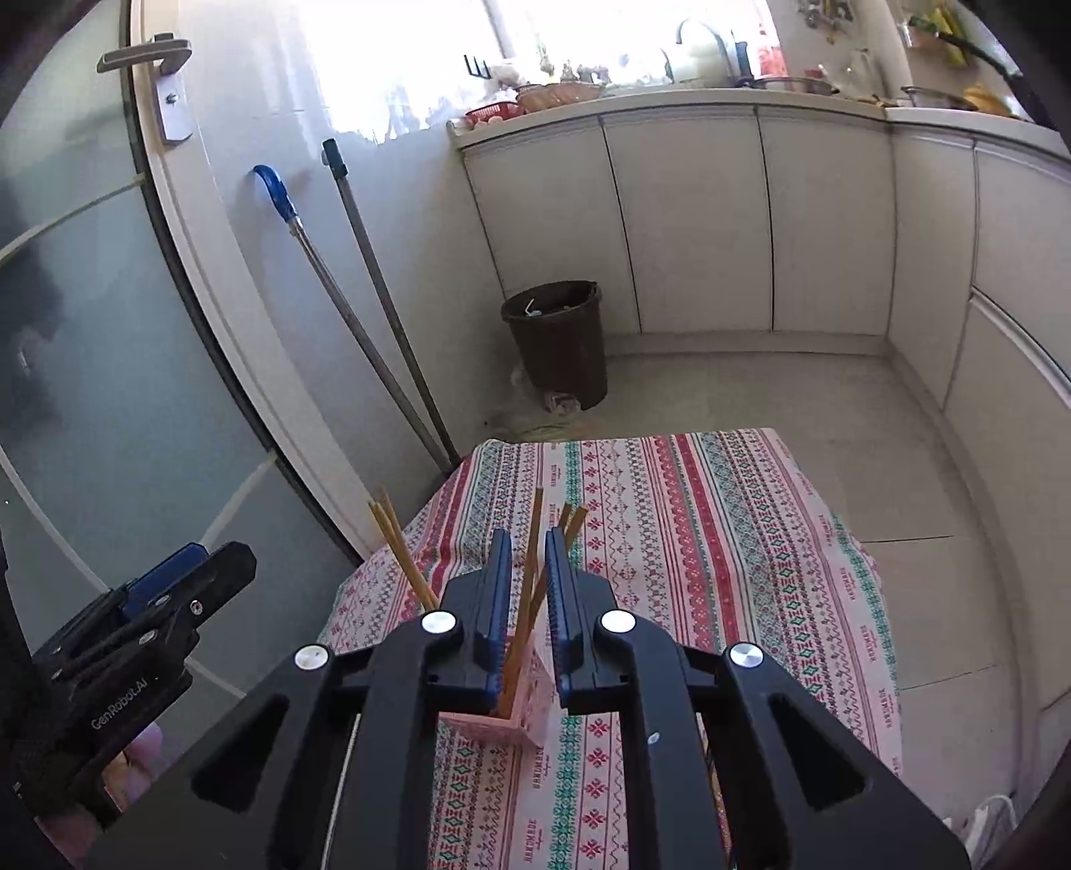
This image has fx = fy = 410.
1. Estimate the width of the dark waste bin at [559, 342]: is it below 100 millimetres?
No
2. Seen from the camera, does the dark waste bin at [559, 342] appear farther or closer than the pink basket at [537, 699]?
Farther
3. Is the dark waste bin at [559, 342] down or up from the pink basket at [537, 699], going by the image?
Up
